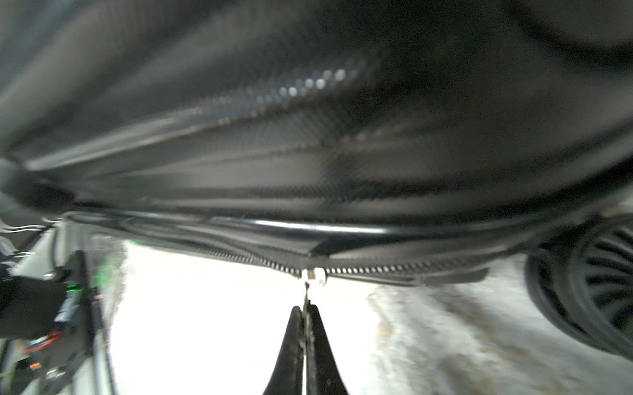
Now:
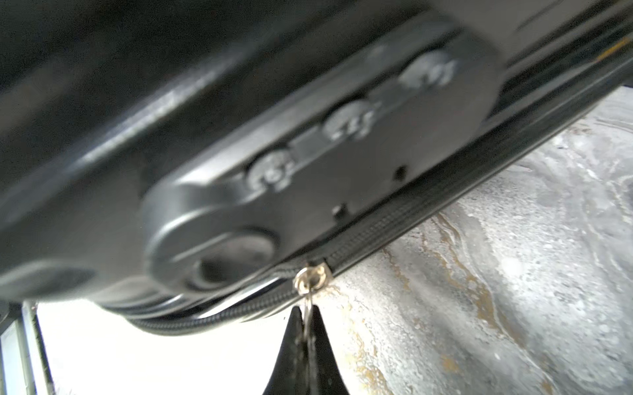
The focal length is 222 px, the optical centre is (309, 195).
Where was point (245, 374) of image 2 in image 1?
out of view
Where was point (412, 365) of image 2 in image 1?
out of view
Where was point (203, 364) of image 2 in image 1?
out of view
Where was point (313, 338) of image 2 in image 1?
on the gripper
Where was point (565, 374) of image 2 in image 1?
out of view
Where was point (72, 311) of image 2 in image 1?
[145, 348]
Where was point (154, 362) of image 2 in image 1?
out of view
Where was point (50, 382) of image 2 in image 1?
out of view
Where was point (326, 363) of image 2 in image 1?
on the gripper
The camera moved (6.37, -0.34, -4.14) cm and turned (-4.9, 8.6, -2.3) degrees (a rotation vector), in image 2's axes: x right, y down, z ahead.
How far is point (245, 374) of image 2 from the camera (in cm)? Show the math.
In image 1: out of view, so can't triangulate
Estimated depth ≈ 17.1 cm
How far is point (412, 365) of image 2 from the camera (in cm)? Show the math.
In image 1: out of view, so can't triangulate
Estimated depth ≈ 14.6 cm
